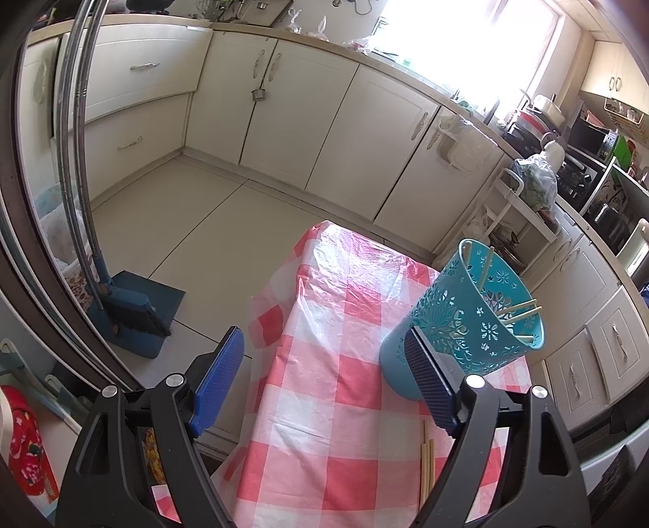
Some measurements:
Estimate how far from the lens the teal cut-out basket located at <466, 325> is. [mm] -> 166 millimetres
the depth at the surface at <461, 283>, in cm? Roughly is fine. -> 17 centimetres
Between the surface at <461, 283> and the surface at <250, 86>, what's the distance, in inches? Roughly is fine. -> 45 inches
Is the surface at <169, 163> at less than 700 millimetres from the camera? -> no
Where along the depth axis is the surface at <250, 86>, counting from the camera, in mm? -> 871 millimetres
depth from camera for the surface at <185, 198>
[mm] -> 948 millimetres
